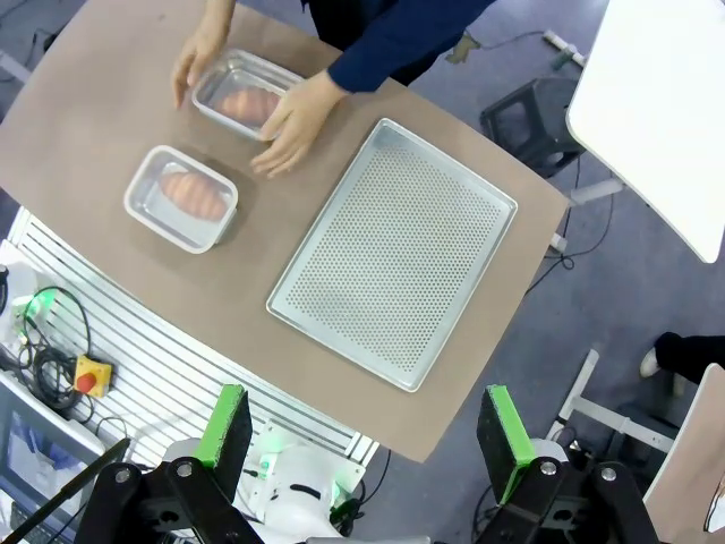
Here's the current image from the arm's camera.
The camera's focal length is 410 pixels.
Width of the perforated tray please. In cm, please. A rough figure will do. Close to 30 centimeters.
What depth does the camera see the perforated tray at? In cm, please. A rough figure will do. It's roughly 72 centimeters from the lens.
